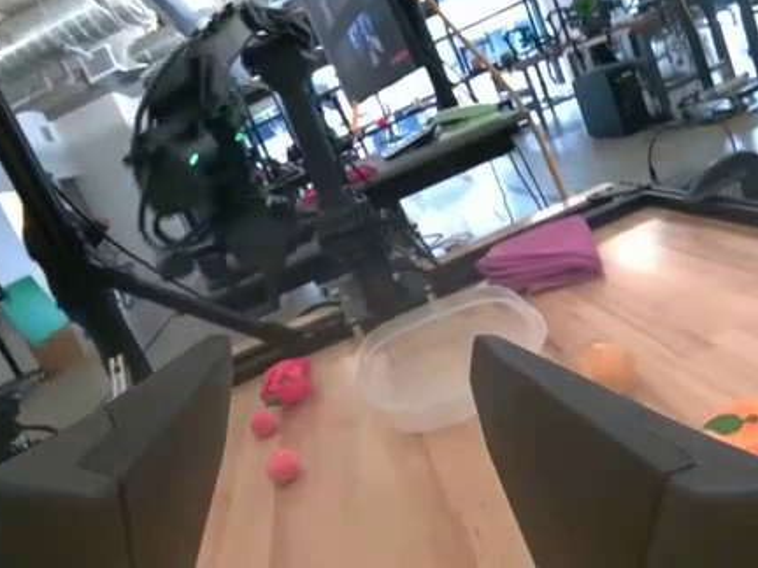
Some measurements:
If you push the purple cloth at (x=546, y=260) toward the centre of the photo, on which side of it are you, right or left?
right
To shove the purple cloth at (x=546, y=260) toward the middle of the image, which side of it do you press on, left or right?
right
